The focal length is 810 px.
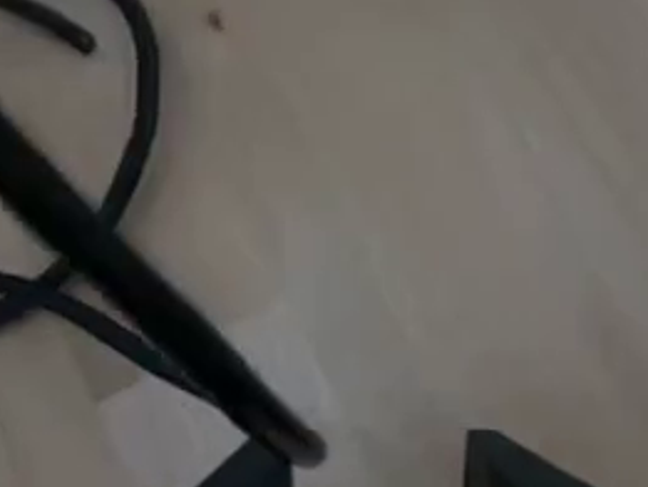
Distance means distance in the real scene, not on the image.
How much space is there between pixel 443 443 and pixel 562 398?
0.85 inches

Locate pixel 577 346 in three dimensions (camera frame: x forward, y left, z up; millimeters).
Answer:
(139, -43, -18)

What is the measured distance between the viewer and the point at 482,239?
147mm

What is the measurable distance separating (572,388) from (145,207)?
88 mm

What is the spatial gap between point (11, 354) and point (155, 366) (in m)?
0.03

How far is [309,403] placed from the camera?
145mm

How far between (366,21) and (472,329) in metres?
0.07

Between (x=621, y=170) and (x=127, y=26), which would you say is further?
(x=127, y=26)

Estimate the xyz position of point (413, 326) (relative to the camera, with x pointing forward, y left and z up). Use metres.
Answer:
(0.145, -0.016, -0.015)

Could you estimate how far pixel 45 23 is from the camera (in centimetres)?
17.6

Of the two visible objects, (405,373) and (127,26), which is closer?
(405,373)

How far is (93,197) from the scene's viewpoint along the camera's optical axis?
0.17 meters

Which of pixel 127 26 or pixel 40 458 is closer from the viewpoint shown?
pixel 40 458

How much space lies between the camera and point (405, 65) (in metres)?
0.16

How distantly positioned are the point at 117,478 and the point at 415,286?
0.217 ft

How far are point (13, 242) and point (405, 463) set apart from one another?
0.301 ft

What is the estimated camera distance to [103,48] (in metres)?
0.17

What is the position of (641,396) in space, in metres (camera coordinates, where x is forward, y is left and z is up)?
(0.134, -0.053, -0.026)

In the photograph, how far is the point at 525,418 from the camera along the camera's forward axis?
137 millimetres

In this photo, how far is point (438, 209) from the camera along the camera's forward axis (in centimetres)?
15.0

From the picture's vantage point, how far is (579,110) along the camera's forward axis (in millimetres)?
150
